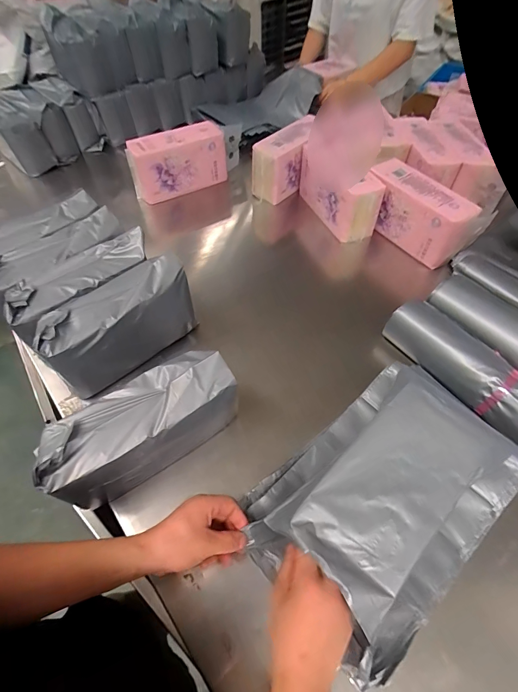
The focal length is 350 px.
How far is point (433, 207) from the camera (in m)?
0.758
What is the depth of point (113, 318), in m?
0.550
